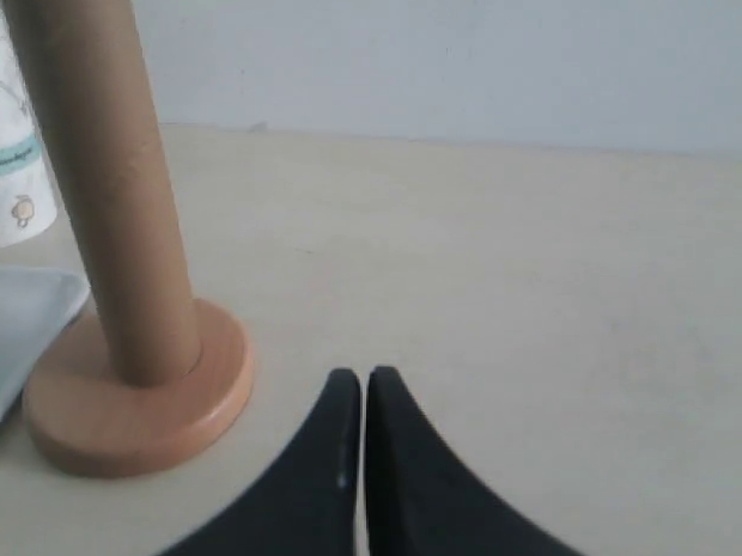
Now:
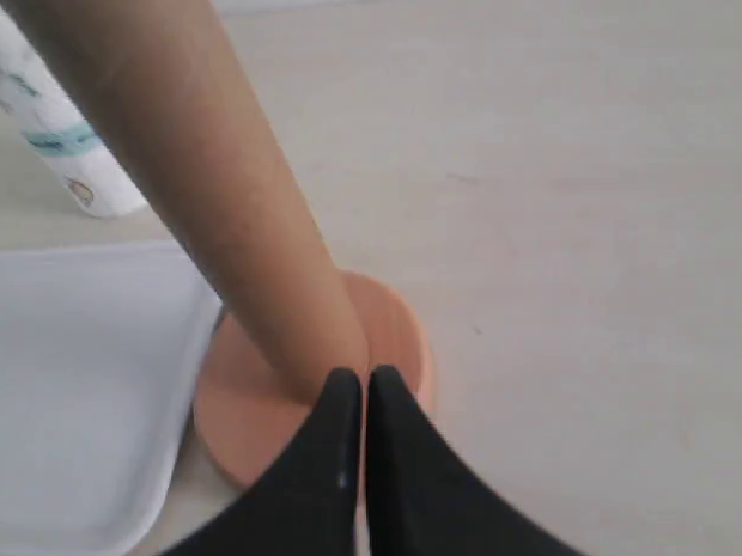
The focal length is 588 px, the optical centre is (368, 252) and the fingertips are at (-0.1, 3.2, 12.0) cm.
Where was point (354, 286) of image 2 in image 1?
[201, 307]
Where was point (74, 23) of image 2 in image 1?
out of view
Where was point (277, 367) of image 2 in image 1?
[115, 346]
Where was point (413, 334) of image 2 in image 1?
[241, 353]
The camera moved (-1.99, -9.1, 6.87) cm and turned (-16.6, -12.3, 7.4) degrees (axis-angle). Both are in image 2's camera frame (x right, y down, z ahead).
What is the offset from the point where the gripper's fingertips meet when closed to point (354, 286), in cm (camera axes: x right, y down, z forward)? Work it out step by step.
Match in image 1: (201, 307)
Lens distortion: small
Without the rotation = (201, 307) rotated by (16.6, 12.3, -7.4) degrees = (328, 149)
Disparity in y = 149 − 286 = -137 px
Pixels from centre = 149 − 252 = -103 px
Depth = (focal length × move down − pixels from centre × move ahead) ÷ disparity = (588 × (-9.1) − (-103) × 6.87) ÷ (-137) = (-5350.8 − (-707.61)) ÷ (-137) = -4643.19 ÷ (-137) = 33.9 cm
Right of the camera = (x − centre x) × depth ÷ focal length = (354 − 368) × 33.9 ÷ 588 = -0.8 cm
Down from the camera = (y − centre y) × depth ÷ focal length = (286 − 252) × 33.9 ÷ 588 = 2.0 cm
From the fingertips = (right, down, depth) − fingertips = (-0.8, 2.0, 33.9) − (-0.1, 3.2, 12.0) = (-0.7, -1.2, 21.9) cm
Between the fingers? no
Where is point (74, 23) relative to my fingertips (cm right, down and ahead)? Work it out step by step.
Match in image 1: out of view, so can't triangulate
Depth by eye ≈ 13.9 cm
Right of the camera ≈ -6.8 cm
Down from the camera ≈ -5.4 cm
From the fingertips = (right, down, depth) − fingertips = (-6.8, -5.4, 13.9) − (-0.1, 3.2, 12.0) = (-6.7, -8.6, 1.9) cm
Between the fingers? no
